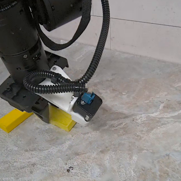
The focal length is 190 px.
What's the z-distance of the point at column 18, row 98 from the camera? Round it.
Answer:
0.26 metres
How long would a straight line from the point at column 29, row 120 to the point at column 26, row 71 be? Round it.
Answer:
0.16 metres
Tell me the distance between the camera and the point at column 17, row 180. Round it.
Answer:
0.28 metres
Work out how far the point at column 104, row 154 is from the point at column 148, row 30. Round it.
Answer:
0.36 metres
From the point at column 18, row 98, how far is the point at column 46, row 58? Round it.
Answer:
0.06 metres
